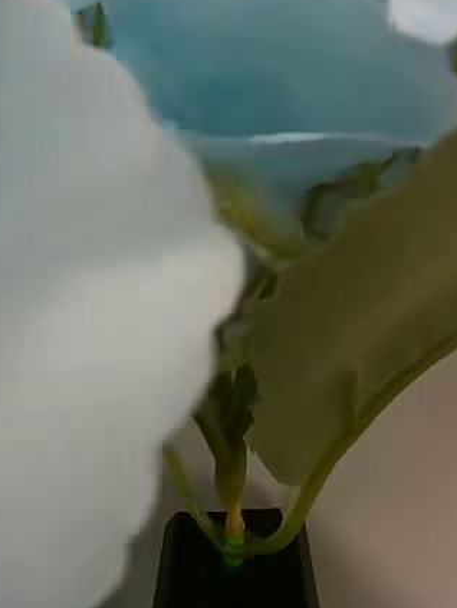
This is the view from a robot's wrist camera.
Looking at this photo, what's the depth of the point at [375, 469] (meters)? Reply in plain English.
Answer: It's 0.108 m away.
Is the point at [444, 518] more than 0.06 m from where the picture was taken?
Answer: Yes.
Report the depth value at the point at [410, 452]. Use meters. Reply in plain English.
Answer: Approximately 0.106 m.
